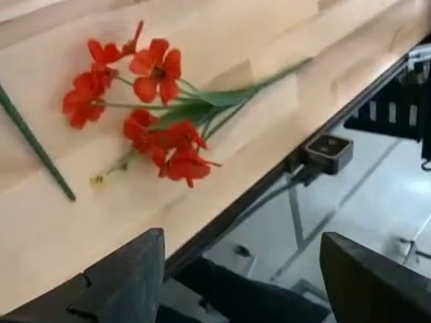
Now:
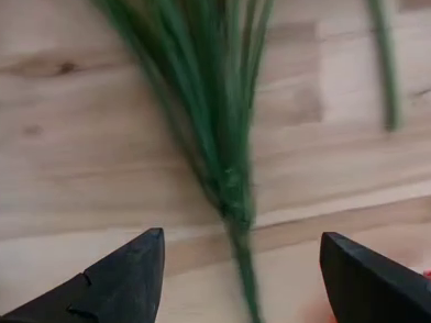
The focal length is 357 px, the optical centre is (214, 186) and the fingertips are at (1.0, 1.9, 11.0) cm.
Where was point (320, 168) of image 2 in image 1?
out of view
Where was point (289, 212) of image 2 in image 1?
[0, 13]
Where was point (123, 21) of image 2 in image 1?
out of view
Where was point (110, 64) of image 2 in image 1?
out of view
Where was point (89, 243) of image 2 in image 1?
out of view
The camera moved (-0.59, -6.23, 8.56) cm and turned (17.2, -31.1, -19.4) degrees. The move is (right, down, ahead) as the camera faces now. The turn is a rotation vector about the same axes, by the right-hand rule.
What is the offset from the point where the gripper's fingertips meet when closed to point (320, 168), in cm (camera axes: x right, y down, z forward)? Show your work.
Match in image 1: out of view, so can't triangulate
Estimated depth: about 18.2 cm
Right of the camera = (x - centre x) * depth / focal length = (320 - 214) * 18.2 / 357 = 5.4 cm
Down from the camera = (y - centre y) * depth / focal length = (168 - 186) * 18.2 / 357 = -0.9 cm
Offset = (right, down, depth) - fingertips = (5.4, -0.9, 18.2) - (1.0, 1.9, 11.0) = (4.4, -2.8, 7.2) cm
Would closing now pinch that exact spot? no
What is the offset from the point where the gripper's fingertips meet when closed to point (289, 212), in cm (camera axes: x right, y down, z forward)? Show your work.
Match in image 1: (0, 13)
Lens distortion: small
Without the rotation = (0, 13) rotated by (-17.2, 31.1, 19.4) degrees = (259, 124)
Shift in y = 124 - 212 = -88 px
Pixels from centre = 124 - 186 = -62 px
Depth = (focal length * move down - pixels from centre * move ahead) / shift = (357 * (-6.23) - (-62) * 8.56) / (-88) = (-2224.11 - (-530.72)) / (-88) = -1693.39 / (-88) = 19.2 cm
Right of the camera = (x - centre x) * depth / focal length = (289 - 214) * 19.2 / 357 = 4.0 cm
Down from the camera = (y - centre y) * depth / focal length = (212 - 186) * 19.2 / 357 = 1.4 cm
Offset = (right, down, depth) - fingertips = (4.0, 1.4, 19.2) - (1.0, 1.9, 11.0) = (3.0, -0.5, 8.2) cm
Would closing now pinch that exact spot? no
